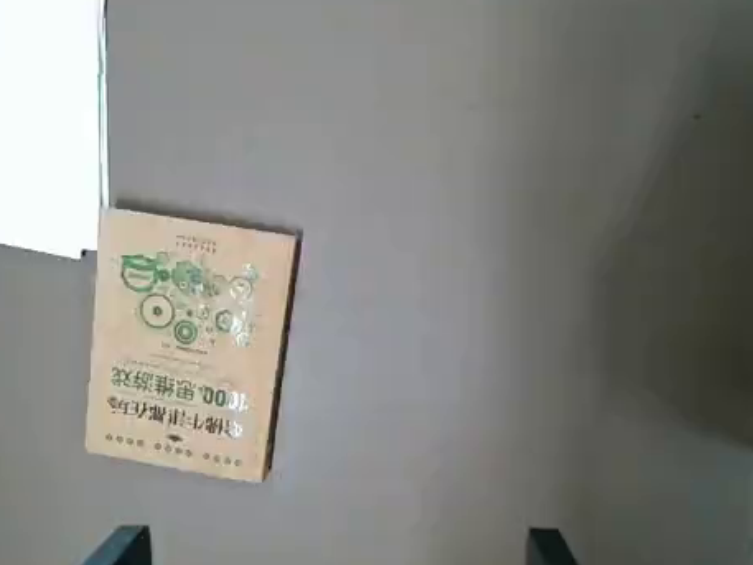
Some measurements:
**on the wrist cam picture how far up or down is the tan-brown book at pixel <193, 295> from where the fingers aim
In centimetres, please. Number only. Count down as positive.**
-2.9

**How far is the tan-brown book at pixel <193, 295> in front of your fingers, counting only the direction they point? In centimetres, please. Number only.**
41.2

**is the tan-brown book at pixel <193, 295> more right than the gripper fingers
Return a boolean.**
False

